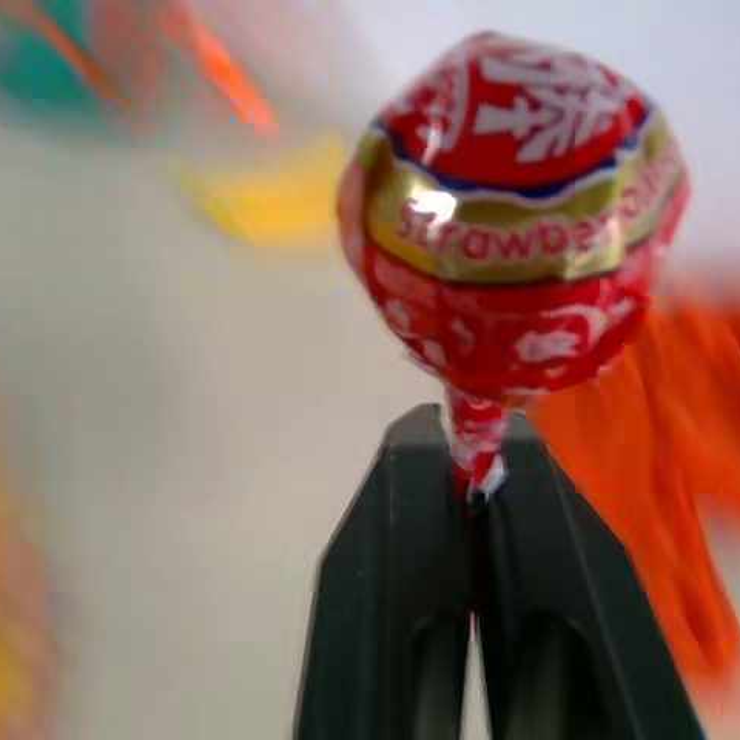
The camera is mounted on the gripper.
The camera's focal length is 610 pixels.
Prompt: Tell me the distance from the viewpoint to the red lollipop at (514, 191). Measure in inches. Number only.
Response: 2.3

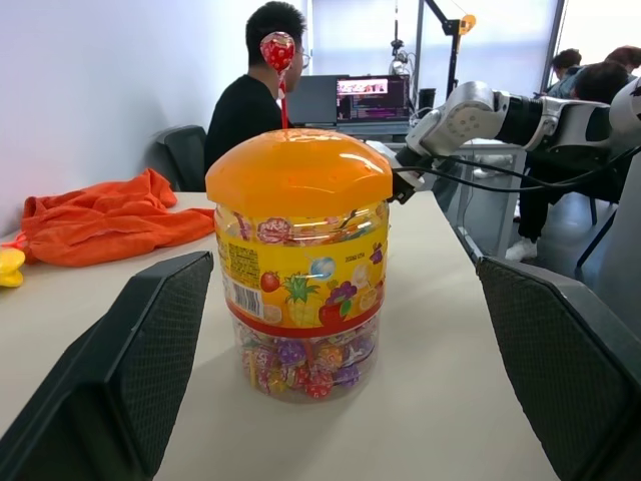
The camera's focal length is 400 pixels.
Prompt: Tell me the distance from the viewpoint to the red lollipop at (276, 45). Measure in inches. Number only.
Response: 12.4

